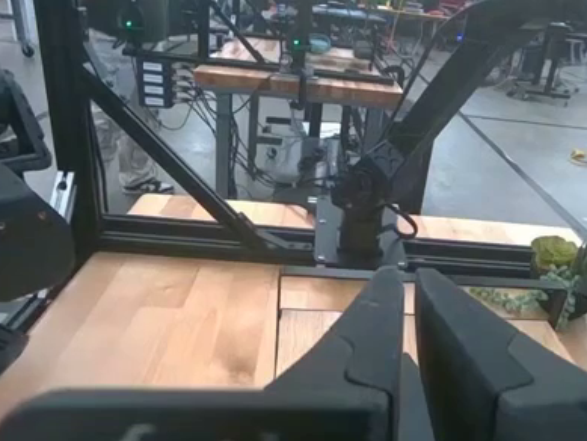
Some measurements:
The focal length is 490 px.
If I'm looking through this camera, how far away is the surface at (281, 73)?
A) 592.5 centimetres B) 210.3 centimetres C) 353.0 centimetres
B
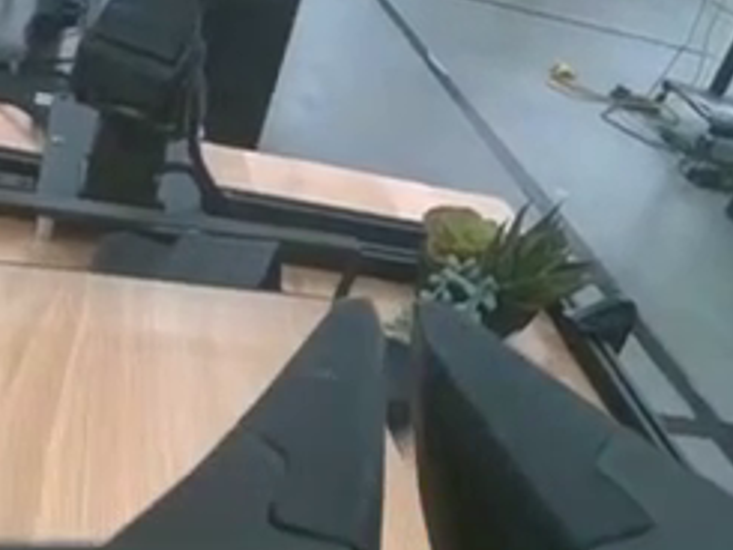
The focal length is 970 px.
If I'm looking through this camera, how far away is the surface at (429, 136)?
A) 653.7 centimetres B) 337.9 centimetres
B
